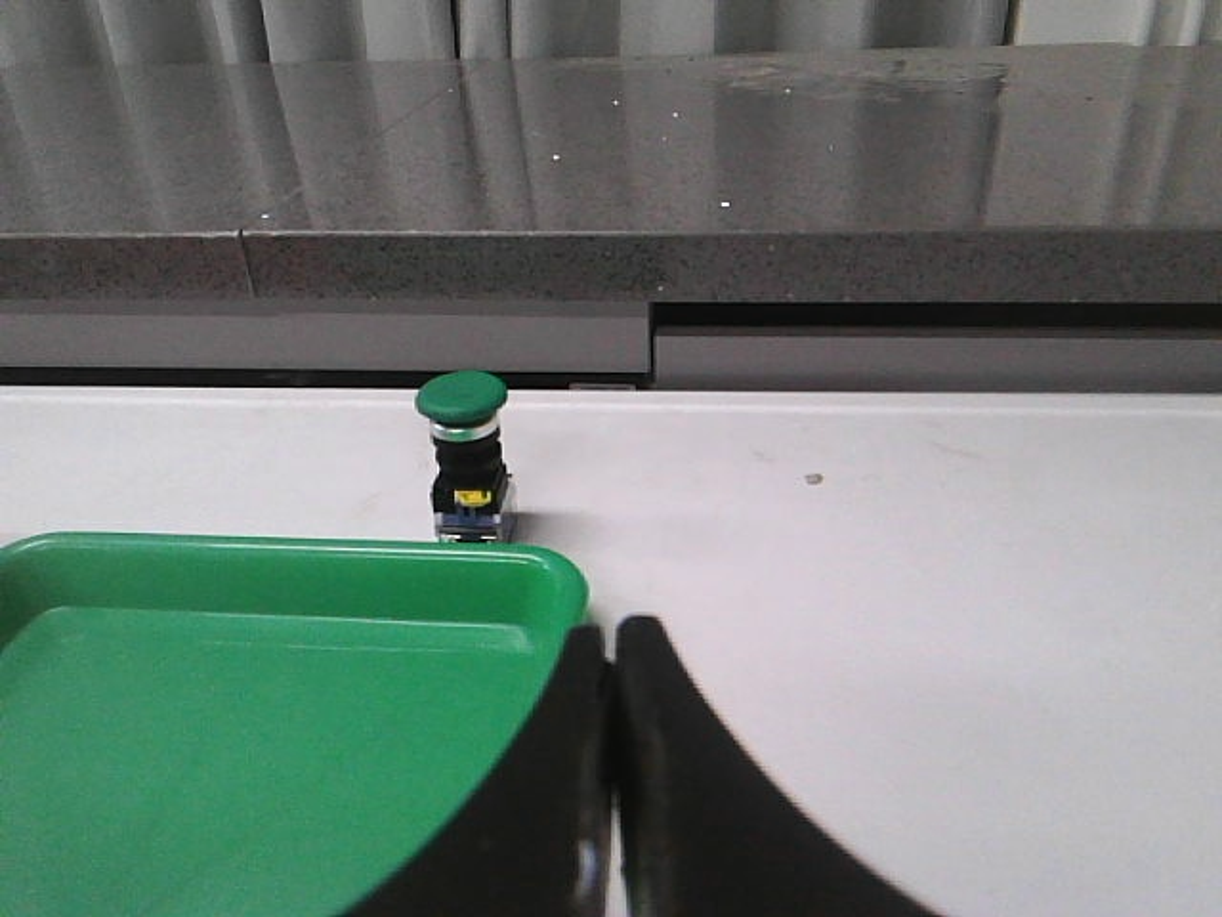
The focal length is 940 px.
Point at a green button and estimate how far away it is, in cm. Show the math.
Position in the image: (455, 400)
Opposite edges: (417, 398), (506, 398)
Apparent span = 506 - 417 = 89 px
Physical span ≈ 3.7 cm
Depth = focal length * physical span / apparent span = 940 * 3.7 / 89 = 39.1 cm
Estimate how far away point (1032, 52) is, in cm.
95.1
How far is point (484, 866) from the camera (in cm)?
6.7
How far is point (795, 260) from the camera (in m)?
0.495
